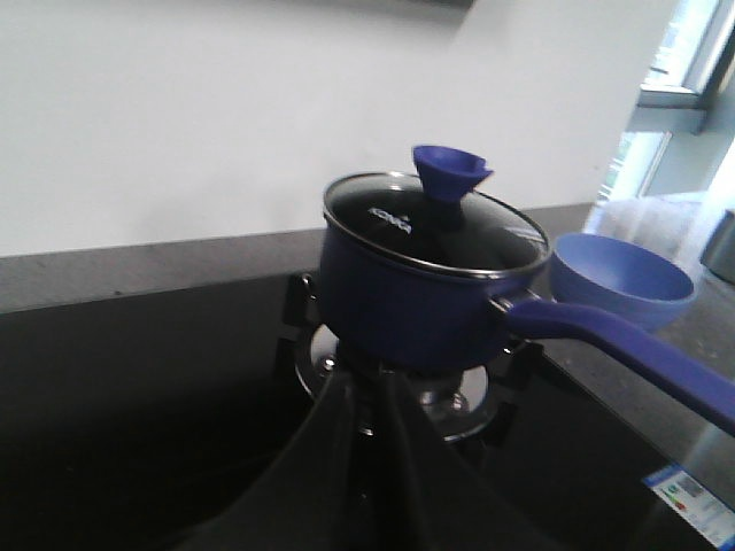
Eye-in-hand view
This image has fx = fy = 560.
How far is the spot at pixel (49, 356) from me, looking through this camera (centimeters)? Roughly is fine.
42 centimeters
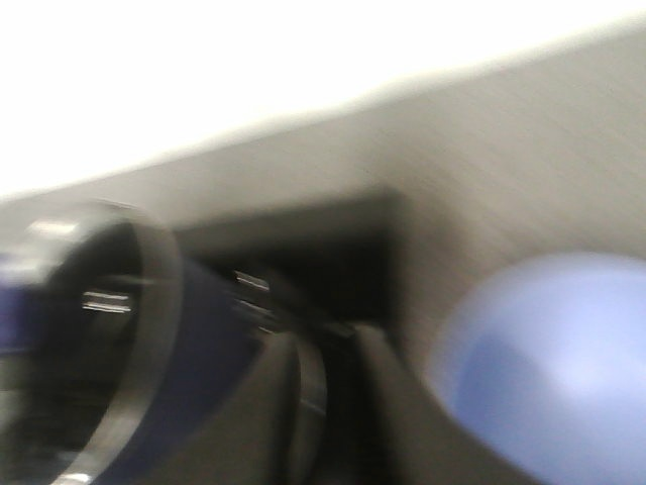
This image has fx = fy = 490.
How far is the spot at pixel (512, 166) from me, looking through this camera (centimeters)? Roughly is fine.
38 centimeters
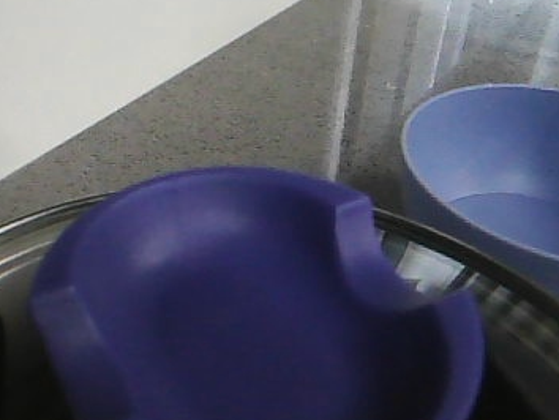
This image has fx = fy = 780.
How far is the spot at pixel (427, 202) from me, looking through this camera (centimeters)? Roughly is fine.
36 centimeters
